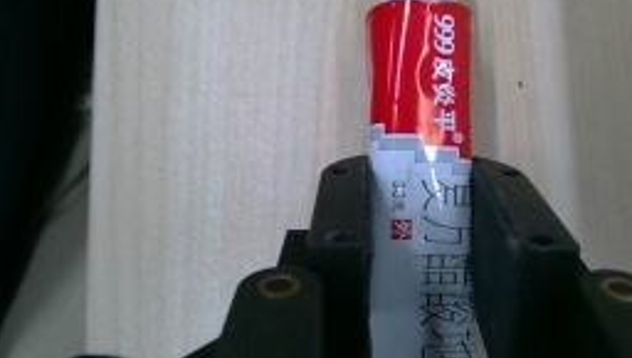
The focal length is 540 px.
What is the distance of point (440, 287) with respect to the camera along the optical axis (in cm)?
7.7

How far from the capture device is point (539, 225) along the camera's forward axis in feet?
0.221

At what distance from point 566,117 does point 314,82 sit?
58 mm

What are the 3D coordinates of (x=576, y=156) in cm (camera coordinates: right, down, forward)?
(5.7, -0.5, 11.3)

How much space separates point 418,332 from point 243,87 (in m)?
0.075

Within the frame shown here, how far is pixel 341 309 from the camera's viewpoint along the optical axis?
2.77 inches

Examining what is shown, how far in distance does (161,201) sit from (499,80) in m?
0.083

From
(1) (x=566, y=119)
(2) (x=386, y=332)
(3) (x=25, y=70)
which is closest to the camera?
(2) (x=386, y=332)

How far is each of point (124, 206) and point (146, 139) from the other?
0.054 ft

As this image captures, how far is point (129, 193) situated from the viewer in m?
0.130

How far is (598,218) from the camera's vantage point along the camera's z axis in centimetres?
11.1

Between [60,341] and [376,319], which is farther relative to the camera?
[60,341]

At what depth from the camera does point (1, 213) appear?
0.671 feet

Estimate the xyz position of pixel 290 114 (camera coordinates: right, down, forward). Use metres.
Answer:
(-0.006, -0.015, 0.126)

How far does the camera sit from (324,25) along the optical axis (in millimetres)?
127

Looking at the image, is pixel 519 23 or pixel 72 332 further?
pixel 72 332

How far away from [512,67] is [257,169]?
63 mm

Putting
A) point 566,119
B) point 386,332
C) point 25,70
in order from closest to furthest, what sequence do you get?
point 386,332 → point 566,119 → point 25,70

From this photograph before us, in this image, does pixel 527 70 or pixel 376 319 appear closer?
pixel 376 319

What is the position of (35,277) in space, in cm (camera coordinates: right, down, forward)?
(-10.9, 3.8, 22.1)

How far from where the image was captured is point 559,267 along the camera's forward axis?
0.208 feet

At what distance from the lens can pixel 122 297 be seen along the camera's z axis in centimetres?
12.8
